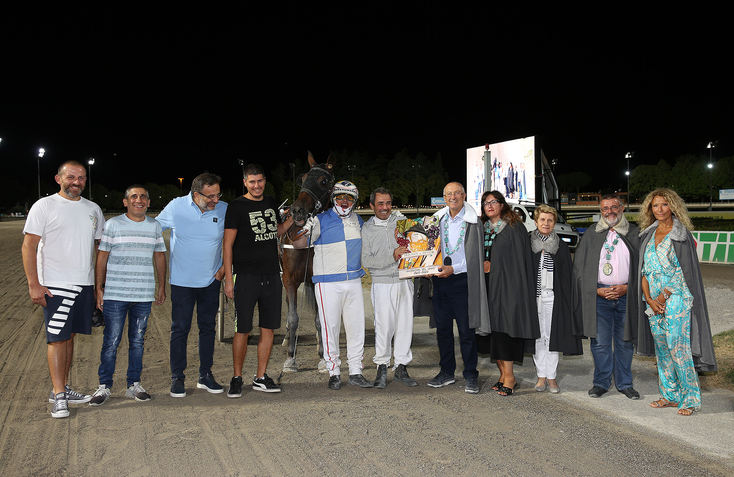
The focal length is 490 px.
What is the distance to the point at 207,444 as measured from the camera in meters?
3.48

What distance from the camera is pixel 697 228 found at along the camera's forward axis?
65.3 ft

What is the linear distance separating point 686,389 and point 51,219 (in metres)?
5.60

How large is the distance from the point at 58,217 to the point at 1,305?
6504mm

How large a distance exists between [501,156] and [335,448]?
19952 mm

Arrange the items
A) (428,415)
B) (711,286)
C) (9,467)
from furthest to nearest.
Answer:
(711,286) > (428,415) > (9,467)

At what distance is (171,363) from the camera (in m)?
4.60

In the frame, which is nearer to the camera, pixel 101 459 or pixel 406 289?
pixel 101 459

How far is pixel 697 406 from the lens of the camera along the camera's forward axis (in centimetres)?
405

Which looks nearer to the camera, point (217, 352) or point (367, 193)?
point (217, 352)

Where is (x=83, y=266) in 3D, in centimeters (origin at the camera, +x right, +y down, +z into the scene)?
(-249, 25, 427)

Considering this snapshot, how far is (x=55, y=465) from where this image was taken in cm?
313

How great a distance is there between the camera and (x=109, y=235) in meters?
4.47

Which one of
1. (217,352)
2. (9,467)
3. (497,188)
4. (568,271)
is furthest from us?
(497,188)

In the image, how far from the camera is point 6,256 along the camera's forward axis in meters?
17.3

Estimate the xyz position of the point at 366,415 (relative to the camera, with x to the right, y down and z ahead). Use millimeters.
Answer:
(-5, 1482, 4070)

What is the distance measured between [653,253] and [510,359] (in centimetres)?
159

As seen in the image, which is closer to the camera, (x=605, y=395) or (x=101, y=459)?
(x=101, y=459)

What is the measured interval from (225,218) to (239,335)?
3.73 feet

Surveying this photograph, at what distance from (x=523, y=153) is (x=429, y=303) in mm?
16301

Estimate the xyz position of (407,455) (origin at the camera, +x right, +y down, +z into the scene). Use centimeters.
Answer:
(27, 148, 331)

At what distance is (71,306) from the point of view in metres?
4.23

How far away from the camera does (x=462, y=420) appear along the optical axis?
3.96 metres
